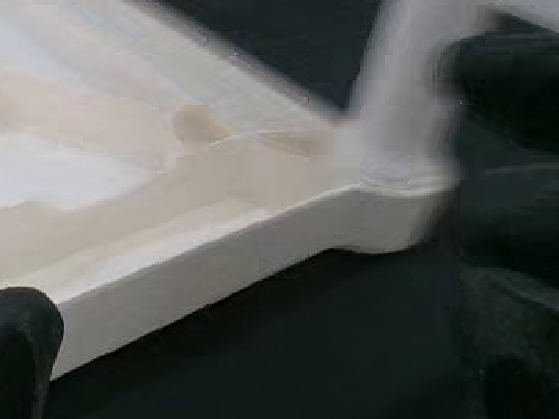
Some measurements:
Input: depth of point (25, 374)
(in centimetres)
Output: Roughly 8.1 cm from the viewpoint.
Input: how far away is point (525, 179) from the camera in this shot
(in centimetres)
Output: It's 11.3 cm away.
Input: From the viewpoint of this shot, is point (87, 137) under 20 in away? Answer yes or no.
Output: Yes
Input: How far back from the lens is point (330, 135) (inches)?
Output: It's 11.6 in away.
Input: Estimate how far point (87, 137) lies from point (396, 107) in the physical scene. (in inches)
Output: Roughly 5.4 in.
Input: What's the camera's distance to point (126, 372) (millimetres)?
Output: Looks like 198 mm.
